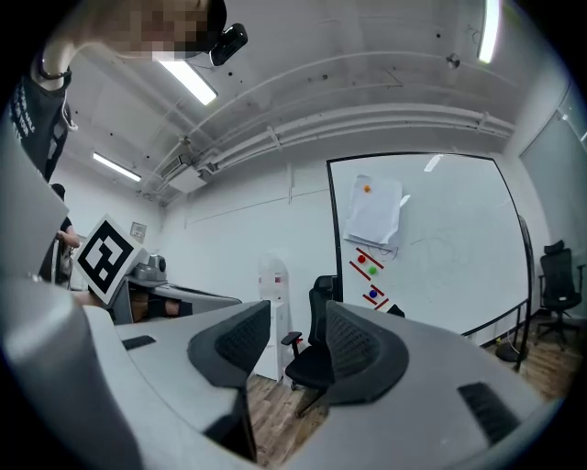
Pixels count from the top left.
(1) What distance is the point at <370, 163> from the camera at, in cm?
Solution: That's 59.3 centimetres.
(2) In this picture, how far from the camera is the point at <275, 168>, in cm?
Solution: Approximately 207.0 centimetres.
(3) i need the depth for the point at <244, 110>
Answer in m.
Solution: That's 1.501 metres.
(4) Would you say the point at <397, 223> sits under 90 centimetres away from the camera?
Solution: Yes
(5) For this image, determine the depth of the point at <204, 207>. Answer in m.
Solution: Around 2.511 metres.
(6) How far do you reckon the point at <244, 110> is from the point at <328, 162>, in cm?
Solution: Estimated: 183.3 centimetres.
